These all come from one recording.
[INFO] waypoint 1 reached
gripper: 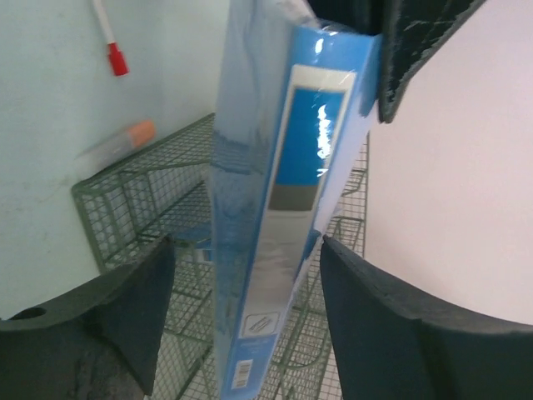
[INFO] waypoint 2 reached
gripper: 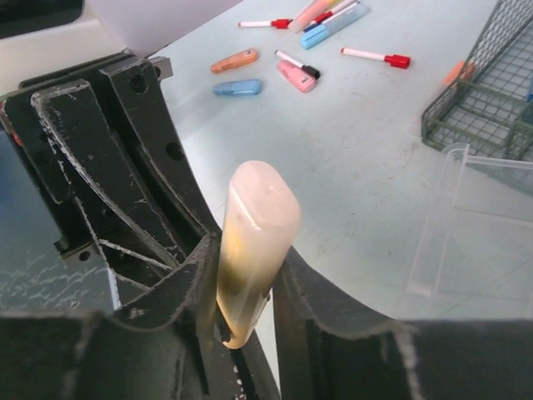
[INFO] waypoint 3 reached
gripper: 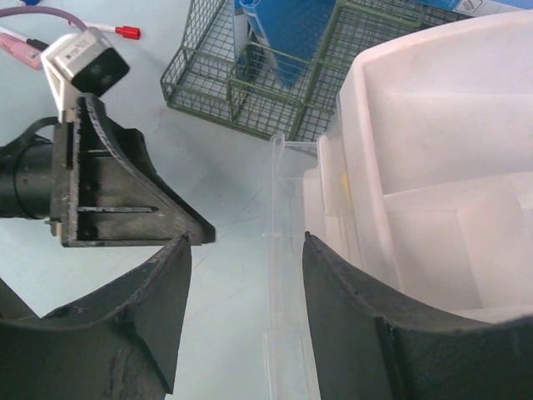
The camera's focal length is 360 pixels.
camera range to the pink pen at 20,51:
470 millimetres
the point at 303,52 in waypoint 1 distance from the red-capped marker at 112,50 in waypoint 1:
365 millimetres
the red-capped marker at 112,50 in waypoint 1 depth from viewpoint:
378 millimetres
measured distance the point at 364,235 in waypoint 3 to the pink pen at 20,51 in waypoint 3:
525 millimetres
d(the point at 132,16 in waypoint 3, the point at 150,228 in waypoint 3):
440 millimetres
